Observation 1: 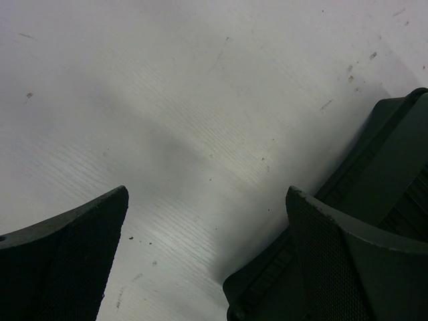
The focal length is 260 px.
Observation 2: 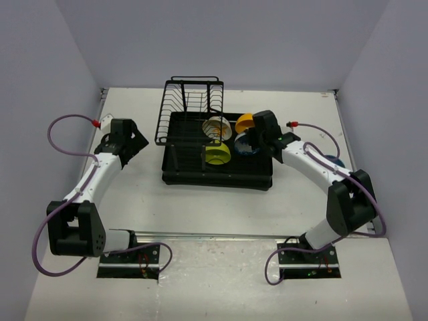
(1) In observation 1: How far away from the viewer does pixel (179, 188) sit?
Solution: 0.256 metres.
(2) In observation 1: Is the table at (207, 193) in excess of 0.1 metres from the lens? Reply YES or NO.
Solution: YES.
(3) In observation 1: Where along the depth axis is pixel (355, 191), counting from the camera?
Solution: 0.226 metres.
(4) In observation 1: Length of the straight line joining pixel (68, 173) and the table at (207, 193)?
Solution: 0.129 metres.
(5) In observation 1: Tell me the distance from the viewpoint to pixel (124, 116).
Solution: 0.237 metres.
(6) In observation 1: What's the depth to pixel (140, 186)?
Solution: 0.248 metres.
